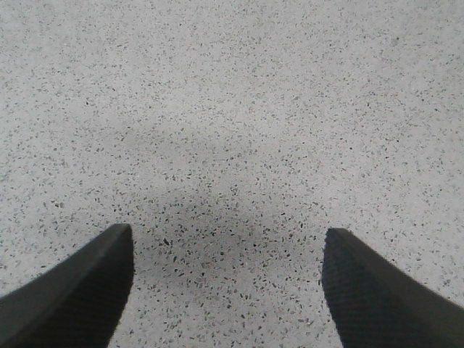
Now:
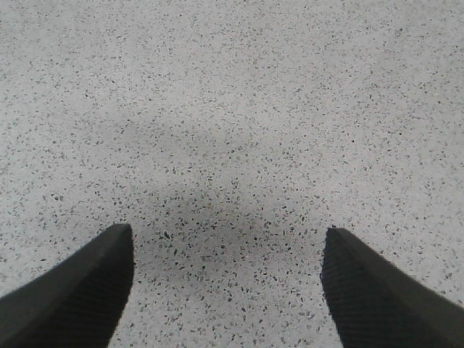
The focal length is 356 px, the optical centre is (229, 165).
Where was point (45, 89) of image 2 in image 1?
[46, 97]
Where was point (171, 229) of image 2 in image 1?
[171, 236]
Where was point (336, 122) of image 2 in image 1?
[334, 130]
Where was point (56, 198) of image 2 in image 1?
[56, 205]
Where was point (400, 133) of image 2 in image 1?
[397, 140]
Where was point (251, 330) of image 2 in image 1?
[251, 337]
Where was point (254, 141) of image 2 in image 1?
[253, 148]
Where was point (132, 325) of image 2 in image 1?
[131, 332]
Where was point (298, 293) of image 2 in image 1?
[297, 300]
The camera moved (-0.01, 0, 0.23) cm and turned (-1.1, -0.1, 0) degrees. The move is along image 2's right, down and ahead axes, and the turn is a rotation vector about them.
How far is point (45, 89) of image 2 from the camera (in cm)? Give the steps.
Same point in image 1: (46, 97)
Lens distortion: small
With the camera's turn undone = (46, 97) rotated by (1.1, 0.1, 0) degrees = (46, 90)
Parallax in x = 46 - 45 = 1 px, too small to triangulate
Depth ≈ 30.6 cm
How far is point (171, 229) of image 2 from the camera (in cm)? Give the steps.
Same point in image 1: (171, 236)
Lens distortion: small
With the camera's turn undone = (171, 236) rotated by (1.1, 0.1, 0) degrees = (172, 229)
Parallax in x = 172 - 171 = 1 px, too small to triangulate
Depth ≈ 25.2 cm
